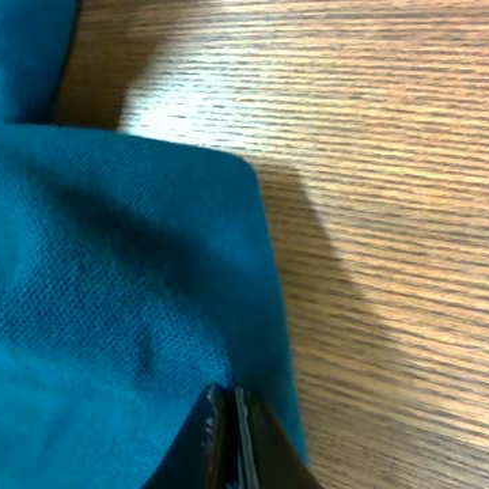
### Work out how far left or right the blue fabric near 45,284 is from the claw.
Left: 4.9 cm.

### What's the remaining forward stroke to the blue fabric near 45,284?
2.6 cm.

